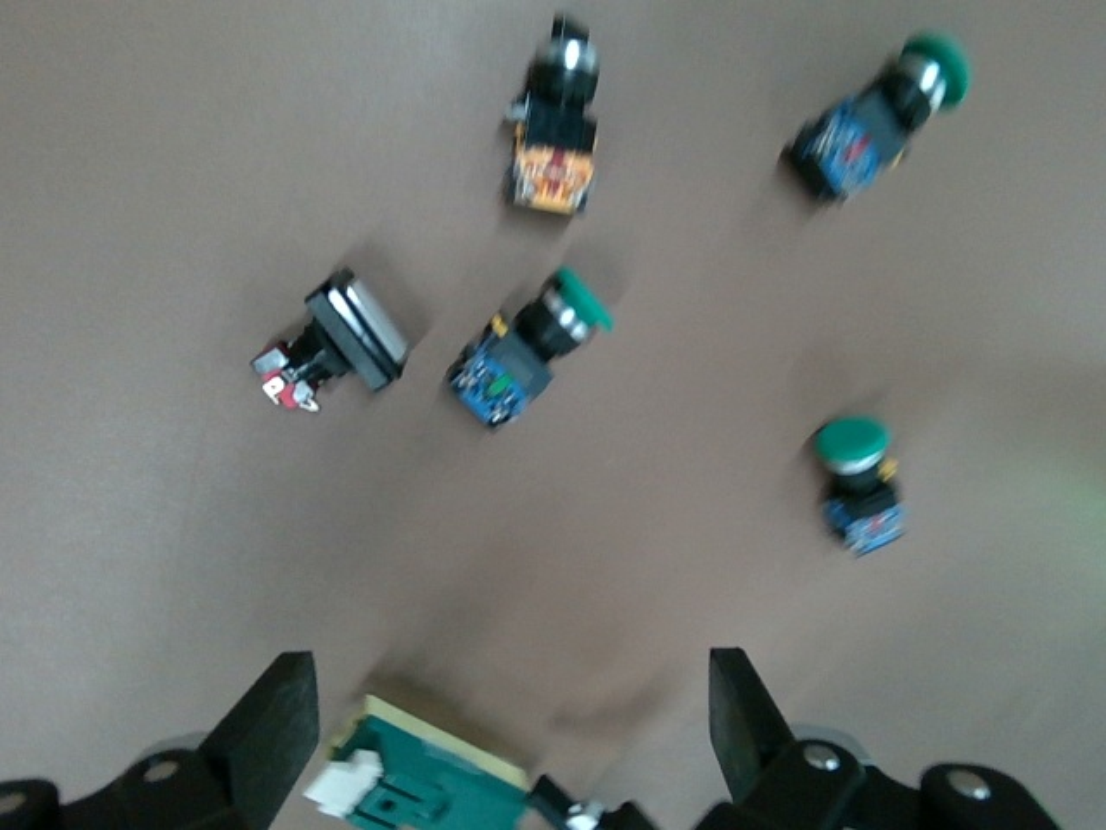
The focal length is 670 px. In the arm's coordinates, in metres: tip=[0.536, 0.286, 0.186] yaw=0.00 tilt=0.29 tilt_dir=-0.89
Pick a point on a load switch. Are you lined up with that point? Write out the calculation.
Load switch: at (434, 780)
Where the gripper would land: (462, 413)
Error right in the image ≈ -0.029 m
Error up in the image ≈ -0.199 m
Image right, in the arm's axes = (cos(yaw), sin(yaw)) = (cos(0.00), sin(0.00)) = (1.000, 0.000)
Image up, in the arm's axes = (-sin(yaw), cos(yaw)) = (0.000, 1.000)
Move = error right × image right + error up × image up = -0.029 × (1.000, 0.000) + (-0.199) × (0.000, 1.000) = (-0.029, -0.199) m
Goal = tip + move = (0.536, 0.286) + (-0.029, -0.199) = (0.507, 0.087) m
Length of the move = √((-0.029)² + (-0.199)²) = 0.201 m
Lined up (within 0.02 m)? 0.201 ≥ 0.02, so no
